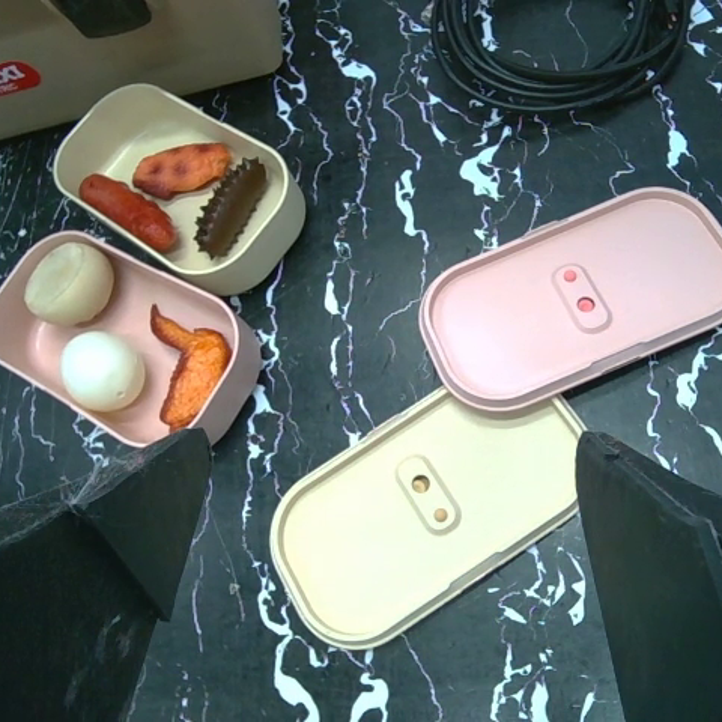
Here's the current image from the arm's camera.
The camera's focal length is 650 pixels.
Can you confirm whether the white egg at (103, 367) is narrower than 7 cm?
Yes
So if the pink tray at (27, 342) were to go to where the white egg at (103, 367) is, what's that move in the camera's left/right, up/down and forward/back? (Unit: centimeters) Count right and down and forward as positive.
(8.3, 1.8, -6.0)
